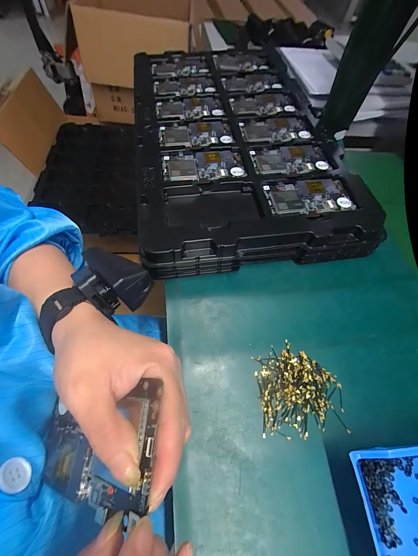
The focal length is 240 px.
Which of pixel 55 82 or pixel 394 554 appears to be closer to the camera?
pixel 394 554

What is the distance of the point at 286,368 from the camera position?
26.9cm

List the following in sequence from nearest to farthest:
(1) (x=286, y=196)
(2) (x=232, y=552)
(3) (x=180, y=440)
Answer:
(3) (x=180, y=440)
(2) (x=232, y=552)
(1) (x=286, y=196)

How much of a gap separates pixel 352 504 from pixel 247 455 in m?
0.099

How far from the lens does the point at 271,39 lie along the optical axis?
66.4 cm

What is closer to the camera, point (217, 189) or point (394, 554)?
point (394, 554)

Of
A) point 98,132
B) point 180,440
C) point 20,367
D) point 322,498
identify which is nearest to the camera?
point 180,440

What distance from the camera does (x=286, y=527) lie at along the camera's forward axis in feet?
0.685

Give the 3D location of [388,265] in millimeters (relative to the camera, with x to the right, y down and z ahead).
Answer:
(264, -18, 353)

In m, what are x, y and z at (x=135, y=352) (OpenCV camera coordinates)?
(-0.044, 0.045, 0.144)

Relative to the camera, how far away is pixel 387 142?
626 mm

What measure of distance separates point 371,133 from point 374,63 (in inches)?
9.58

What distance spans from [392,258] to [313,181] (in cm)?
16.6

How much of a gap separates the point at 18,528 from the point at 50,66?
2.148 metres

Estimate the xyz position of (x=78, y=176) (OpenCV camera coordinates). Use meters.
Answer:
(-0.447, -0.350, 0.825)

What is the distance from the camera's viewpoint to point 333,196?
1.159 ft

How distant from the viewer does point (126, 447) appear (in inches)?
4.69

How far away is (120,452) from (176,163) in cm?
37.1

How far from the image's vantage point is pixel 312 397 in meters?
0.257

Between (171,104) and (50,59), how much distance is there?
163.5cm

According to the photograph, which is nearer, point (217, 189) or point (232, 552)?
point (232, 552)

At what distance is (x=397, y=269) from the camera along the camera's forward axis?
0.353 metres

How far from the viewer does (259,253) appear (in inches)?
12.74
